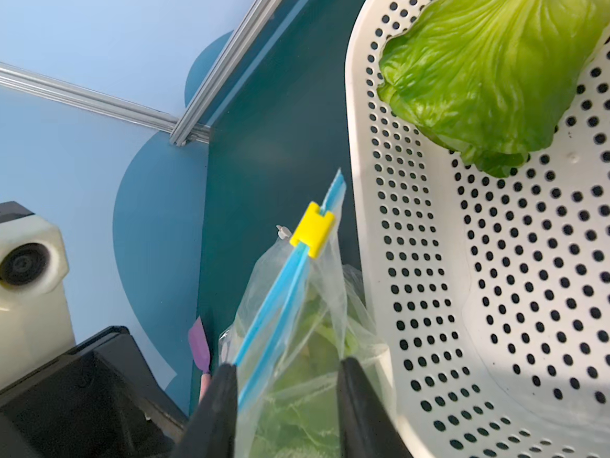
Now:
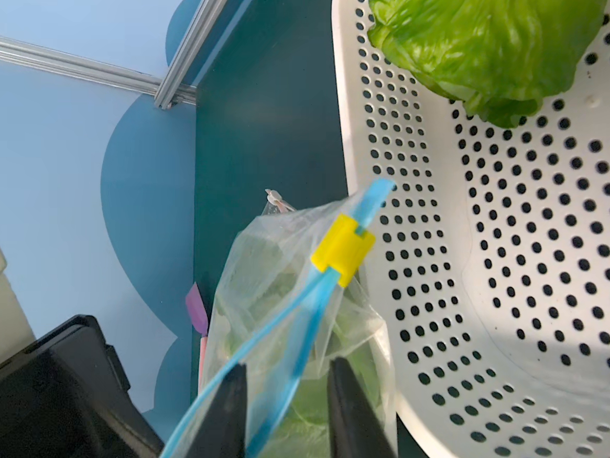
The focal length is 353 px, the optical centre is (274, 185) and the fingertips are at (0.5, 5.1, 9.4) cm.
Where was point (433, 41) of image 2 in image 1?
[433, 101]
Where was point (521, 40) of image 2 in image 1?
[506, 105]
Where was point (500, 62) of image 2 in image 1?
[489, 121]
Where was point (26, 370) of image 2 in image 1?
[72, 368]
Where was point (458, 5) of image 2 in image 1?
[454, 73]
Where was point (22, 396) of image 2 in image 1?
[67, 392]
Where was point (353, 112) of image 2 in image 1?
[363, 155]
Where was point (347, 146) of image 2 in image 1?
[356, 183]
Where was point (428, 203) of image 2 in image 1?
[430, 243]
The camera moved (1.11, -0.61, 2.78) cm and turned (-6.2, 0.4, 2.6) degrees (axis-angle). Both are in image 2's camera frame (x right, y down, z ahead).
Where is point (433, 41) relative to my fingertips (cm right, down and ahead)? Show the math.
Match in image 1: (433, 101)
Lens distortion: small, but non-square pixels can throw off triangulation
Depth ~ 17.8 cm
Right of the camera ~ 8.0 cm
Down from the camera ~ -6.7 cm
From the fingertips = (right, down, depth) - fingertips = (8.0, -6.7, 17.8) - (0.5, 5.1, 9.4) = (7.5, -11.8, 8.4) cm
Between the fingers? no
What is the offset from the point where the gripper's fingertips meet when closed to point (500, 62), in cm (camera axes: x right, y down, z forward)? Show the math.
Match in image 1: (489, 121)
Lens distortion: small, but non-square pixels can throw off triangulation
Depth ~ 16.9 cm
Right of the camera ~ 10.8 cm
Down from the camera ~ -5.4 cm
From the fingertips = (right, down, depth) - fingertips = (10.8, -5.4, 16.9) - (0.5, 5.1, 9.4) = (10.3, -10.5, 7.5) cm
Between the fingers? no
